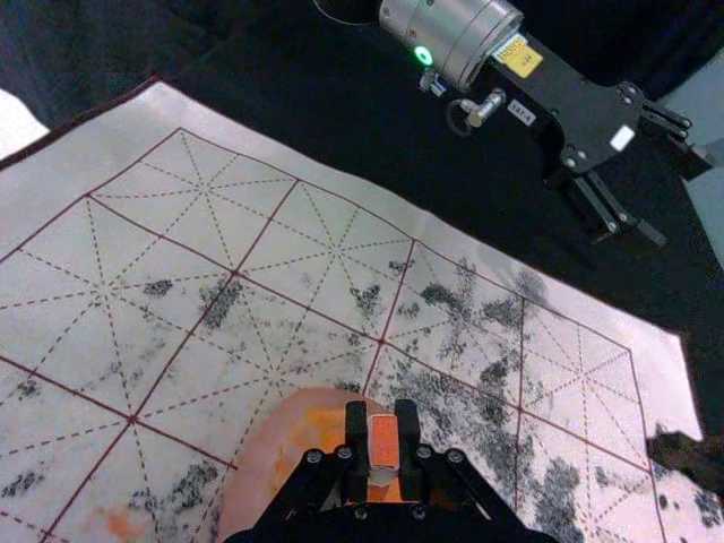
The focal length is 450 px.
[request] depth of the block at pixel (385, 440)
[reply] 15 cm
